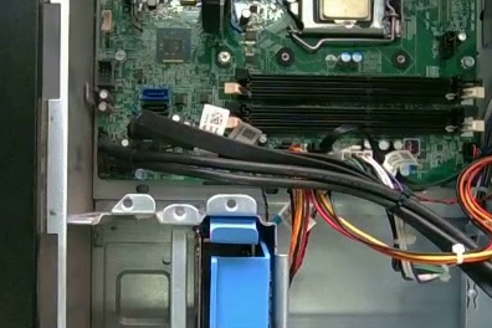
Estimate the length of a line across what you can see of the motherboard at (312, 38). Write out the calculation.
True size ~ 24.8 cm
Edges: (97, 38), (477, 38)
Size in pixels = 477 - 97 = 380 px
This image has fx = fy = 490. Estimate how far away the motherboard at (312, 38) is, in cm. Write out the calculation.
Depth = focal length * true size / size in pixels = 490 * 24.8 / 380 = 32.0 cm
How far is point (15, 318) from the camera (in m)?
0.156
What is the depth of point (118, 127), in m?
0.315
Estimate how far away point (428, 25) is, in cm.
31.9
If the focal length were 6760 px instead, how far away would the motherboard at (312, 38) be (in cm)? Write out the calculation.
Depth = focal length * true size / size in pixels = 6760 * 24.8 / 380 = 441.2 cm
